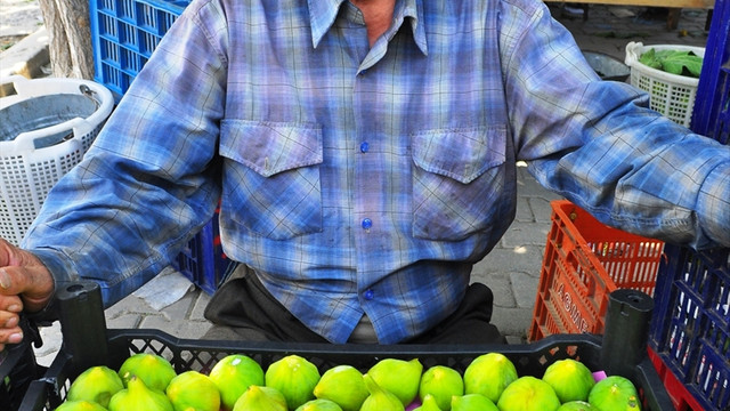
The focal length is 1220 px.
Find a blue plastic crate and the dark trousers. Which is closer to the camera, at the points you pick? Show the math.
Blue plastic crate: at (203, 258), depth ≈ 288.5 cm
Dark trousers: at (278, 324), depth ≈ 200.0 cm
Compare the depths: 200.0 < 288.5
Closer: dark trousers
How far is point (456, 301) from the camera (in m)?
2.030
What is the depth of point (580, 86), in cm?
187.5
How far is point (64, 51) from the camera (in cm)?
351.8
